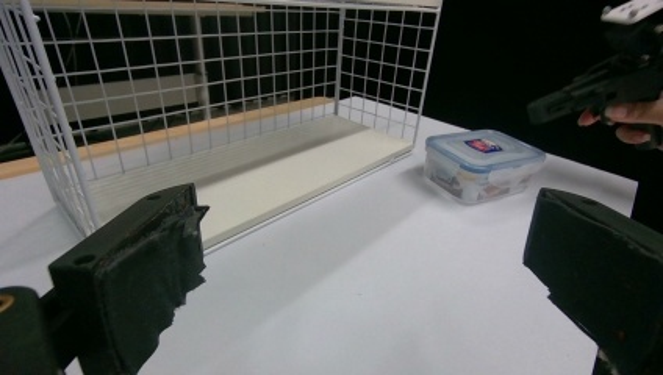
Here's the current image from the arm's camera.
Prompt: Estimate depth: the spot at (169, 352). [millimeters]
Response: 202 millimeters

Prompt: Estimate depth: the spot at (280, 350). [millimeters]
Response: 209 millimeters

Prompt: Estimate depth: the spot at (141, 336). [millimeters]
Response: 66 millimeters

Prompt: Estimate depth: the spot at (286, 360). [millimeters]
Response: 204 millimeters

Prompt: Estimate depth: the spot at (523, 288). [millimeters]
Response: 271 millimeters

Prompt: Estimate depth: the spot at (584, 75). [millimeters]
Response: 388 millimeters

